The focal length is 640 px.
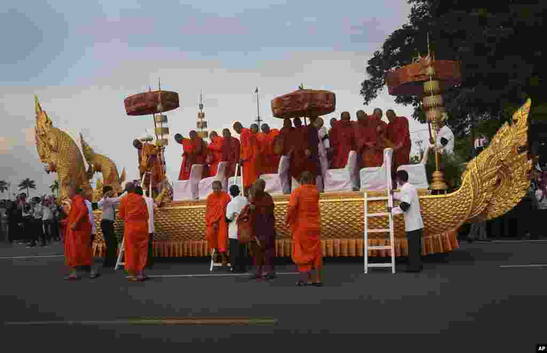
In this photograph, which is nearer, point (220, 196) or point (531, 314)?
point (531, 314)

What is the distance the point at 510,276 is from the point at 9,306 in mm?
6299

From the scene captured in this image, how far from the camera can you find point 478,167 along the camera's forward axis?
10.8m

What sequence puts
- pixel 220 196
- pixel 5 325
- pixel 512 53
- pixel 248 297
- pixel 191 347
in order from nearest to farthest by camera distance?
pixel 191 347
pixel 5 325
pixel 248 297
pixel 220 196
pixel 512 53

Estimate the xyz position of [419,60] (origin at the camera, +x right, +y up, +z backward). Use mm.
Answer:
(2591, 2051, -11367)

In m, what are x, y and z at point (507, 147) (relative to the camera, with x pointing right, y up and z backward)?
(3.95, 0.49, -10.80)

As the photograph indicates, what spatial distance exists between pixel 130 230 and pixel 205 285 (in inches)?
66.4

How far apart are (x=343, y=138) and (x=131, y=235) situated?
4.64 meters

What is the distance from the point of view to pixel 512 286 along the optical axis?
752cm

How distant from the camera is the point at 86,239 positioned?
10.4 metres

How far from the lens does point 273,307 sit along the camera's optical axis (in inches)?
266

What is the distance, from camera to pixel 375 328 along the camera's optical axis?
5.51 meters

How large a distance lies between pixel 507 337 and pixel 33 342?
3870 mm

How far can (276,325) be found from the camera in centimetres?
577

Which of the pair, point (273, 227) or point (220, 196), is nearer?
point (273, 227)

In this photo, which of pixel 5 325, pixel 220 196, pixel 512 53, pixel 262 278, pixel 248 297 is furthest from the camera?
pixel 512 53

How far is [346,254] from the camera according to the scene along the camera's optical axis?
11117 millimetres

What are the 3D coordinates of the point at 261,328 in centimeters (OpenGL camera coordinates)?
(-11, -134, -567)

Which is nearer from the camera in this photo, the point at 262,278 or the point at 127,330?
the point at 127,330

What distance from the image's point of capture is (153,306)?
7.12 meters

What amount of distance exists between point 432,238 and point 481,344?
19.5ft

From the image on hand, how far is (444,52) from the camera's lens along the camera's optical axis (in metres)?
21.9

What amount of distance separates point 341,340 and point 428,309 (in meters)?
1.48
